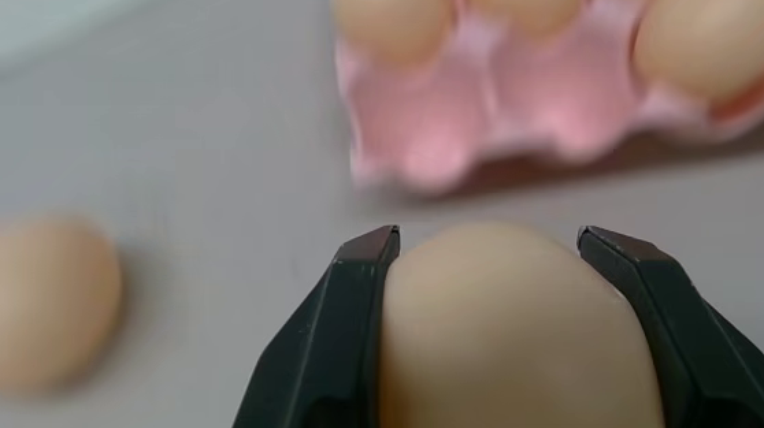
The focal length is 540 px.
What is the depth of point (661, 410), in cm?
6.6
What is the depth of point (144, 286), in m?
0.16
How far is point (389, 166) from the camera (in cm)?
16.1
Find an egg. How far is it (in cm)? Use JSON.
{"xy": [59, 263], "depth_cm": 13.4}
